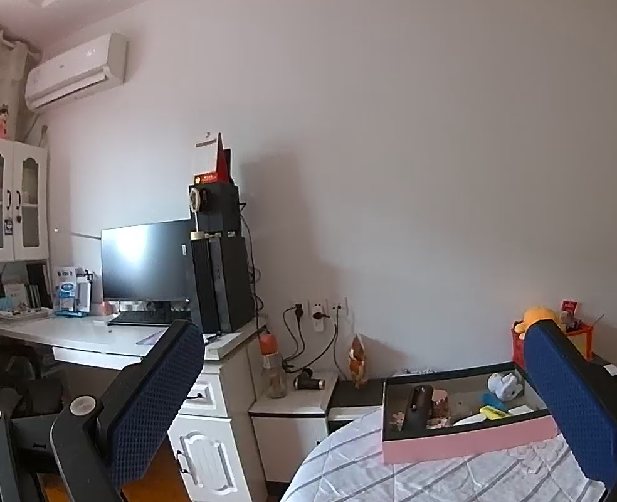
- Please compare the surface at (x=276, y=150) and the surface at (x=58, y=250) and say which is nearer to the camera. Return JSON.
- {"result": "surface at (x=276, y=150)"}
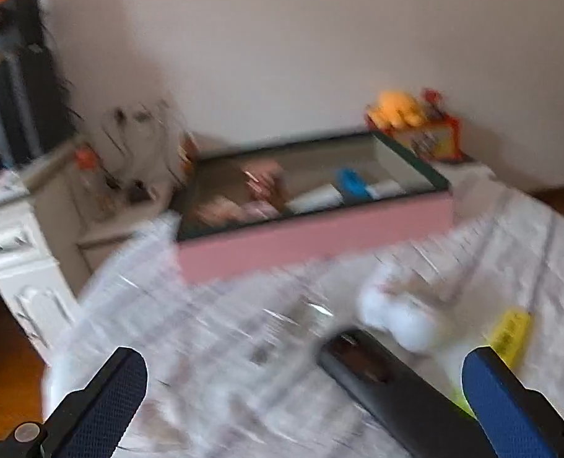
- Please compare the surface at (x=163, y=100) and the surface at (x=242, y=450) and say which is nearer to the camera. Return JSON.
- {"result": "surface at (x=242, y=450)"}
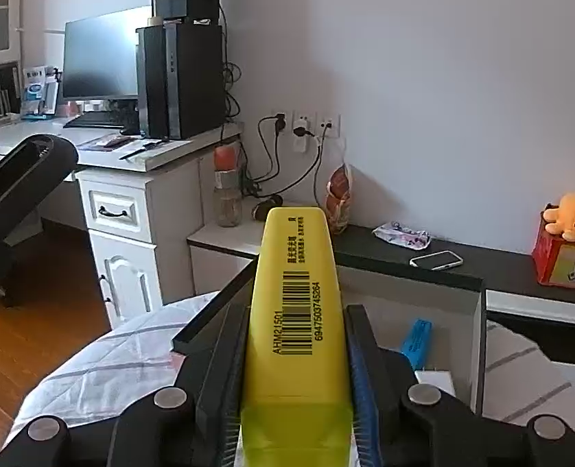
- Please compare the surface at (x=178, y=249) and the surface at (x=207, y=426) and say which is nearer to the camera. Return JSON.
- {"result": "surface at (x=207, y=426)"}
